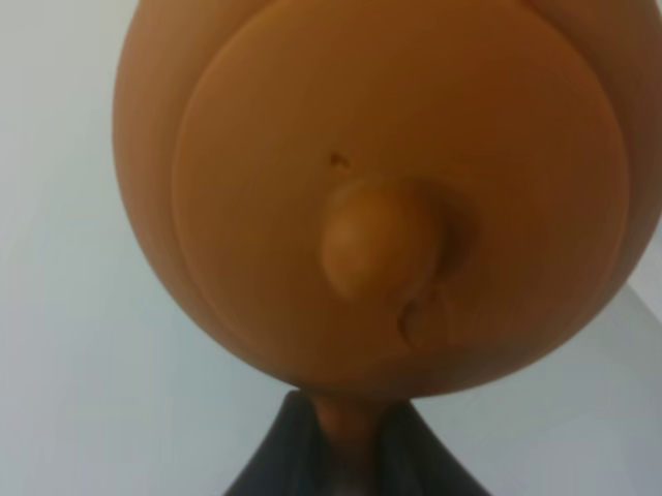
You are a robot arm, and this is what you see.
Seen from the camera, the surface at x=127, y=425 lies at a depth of 29.1 cm.
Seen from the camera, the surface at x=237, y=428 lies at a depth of 28.9 cm.
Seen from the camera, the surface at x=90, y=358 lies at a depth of 28.7 cm.
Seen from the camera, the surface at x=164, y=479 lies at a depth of 29.4 cm.
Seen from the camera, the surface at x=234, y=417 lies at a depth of 28.8 cm.
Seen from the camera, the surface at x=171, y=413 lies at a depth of 29.1 cm.
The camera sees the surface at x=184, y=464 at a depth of 29.3 cm.
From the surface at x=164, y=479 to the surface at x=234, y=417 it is 4.4 cm.
